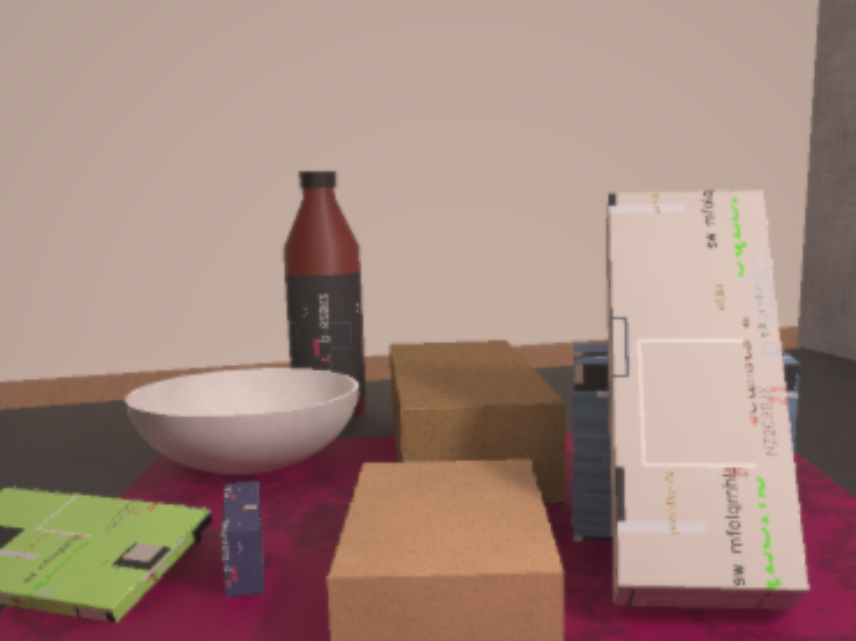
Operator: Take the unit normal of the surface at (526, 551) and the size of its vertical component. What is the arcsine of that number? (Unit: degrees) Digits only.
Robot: 90
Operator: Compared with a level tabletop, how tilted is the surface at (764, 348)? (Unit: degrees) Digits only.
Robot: 51
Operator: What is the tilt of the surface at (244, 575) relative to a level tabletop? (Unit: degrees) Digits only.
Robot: 90
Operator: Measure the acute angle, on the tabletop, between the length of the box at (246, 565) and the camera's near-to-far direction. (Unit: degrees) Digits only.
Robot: 10
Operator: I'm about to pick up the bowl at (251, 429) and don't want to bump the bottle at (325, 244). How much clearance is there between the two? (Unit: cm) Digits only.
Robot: 4
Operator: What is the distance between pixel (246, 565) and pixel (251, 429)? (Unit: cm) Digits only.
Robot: 16
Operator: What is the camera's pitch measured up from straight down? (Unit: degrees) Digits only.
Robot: 82
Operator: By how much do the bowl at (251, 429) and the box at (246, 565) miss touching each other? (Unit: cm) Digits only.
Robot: 8
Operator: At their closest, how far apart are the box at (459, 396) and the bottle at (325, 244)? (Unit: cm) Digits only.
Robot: 3
